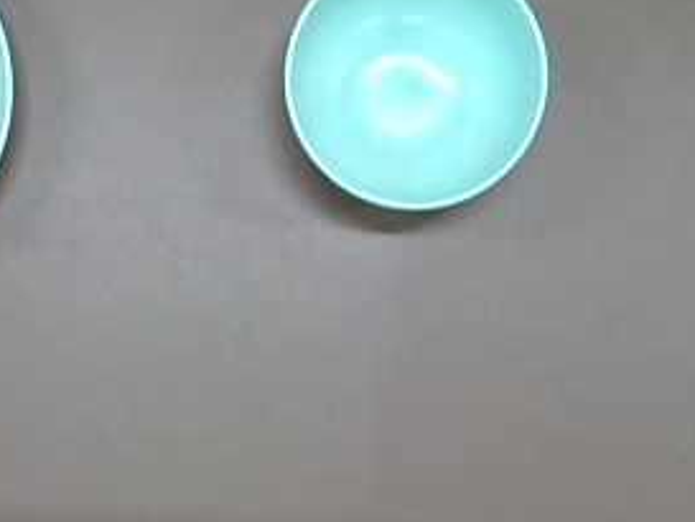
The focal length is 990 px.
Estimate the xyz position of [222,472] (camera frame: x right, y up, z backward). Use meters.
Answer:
(-0.072, -0.122, -0.558)

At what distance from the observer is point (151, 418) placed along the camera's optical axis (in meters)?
0.553

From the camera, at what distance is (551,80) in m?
0.603

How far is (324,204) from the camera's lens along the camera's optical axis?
0.578m

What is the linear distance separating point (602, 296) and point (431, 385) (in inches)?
4.35

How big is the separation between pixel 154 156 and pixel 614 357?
0.289 m

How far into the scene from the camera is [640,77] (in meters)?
0.611

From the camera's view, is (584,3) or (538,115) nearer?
(538,115)

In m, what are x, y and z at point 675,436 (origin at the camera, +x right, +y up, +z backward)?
(0.188, -0.104, -0.601)

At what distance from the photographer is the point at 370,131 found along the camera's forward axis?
0.576 metres

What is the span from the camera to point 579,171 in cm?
60.2

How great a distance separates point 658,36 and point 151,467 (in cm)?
37.9

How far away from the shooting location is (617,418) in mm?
596

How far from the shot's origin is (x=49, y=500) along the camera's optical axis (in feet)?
1.774

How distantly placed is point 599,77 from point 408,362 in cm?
19.4

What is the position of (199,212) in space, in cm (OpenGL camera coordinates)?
(-8.5, 2.7, -56.6)

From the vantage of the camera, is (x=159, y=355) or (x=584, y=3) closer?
(x=159, y=355)

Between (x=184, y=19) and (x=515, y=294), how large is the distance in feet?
0.805

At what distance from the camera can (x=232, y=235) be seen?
0.568m

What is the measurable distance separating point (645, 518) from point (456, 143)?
0.243 metres

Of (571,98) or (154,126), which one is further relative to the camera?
(571,98)
